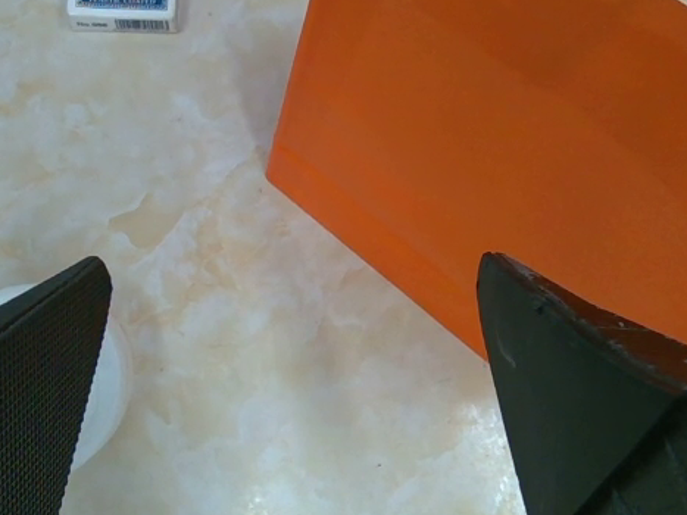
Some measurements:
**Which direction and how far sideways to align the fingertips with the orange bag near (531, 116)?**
right 67 millimeters

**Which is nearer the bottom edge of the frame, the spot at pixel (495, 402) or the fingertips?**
the spot at pixel (495, 402)

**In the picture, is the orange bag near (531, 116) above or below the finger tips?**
above

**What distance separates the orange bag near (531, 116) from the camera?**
177 millimeters

